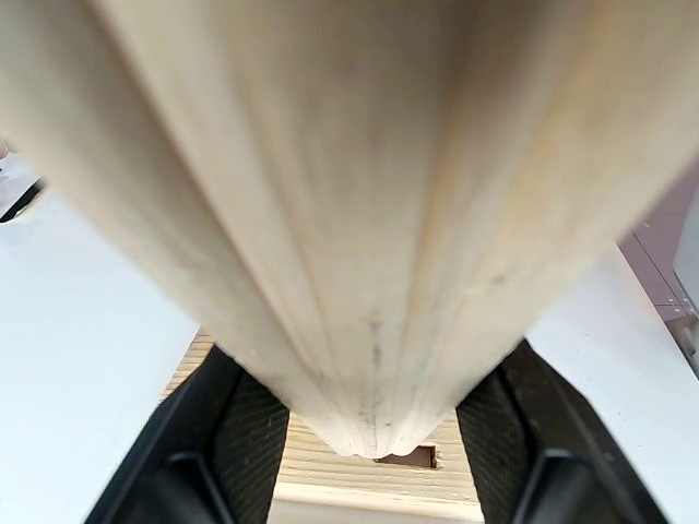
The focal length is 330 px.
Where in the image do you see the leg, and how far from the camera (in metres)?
(360, 218), 0.043 metres

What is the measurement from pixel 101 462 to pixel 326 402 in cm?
28.2

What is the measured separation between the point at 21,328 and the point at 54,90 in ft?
1.56

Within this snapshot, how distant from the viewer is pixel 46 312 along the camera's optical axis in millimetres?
377

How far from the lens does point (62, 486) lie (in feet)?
0.79

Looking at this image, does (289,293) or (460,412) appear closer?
(289,293)

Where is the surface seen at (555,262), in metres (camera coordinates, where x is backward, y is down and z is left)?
(-0.048, -0.003, -0.028)

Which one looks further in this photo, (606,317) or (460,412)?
(606,317)

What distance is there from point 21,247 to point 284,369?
0.64 m

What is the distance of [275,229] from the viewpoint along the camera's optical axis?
0.04 meters

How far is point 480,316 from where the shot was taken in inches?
2.15

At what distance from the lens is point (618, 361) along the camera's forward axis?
0.25 meters

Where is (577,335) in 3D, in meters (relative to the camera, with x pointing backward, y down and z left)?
(-0.265, 0.042, -0.173)

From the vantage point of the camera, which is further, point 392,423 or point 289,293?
point 392,423

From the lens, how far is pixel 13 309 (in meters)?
0.39

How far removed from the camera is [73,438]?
0.27 meters

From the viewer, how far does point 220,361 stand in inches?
2.55

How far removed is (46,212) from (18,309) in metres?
0.24
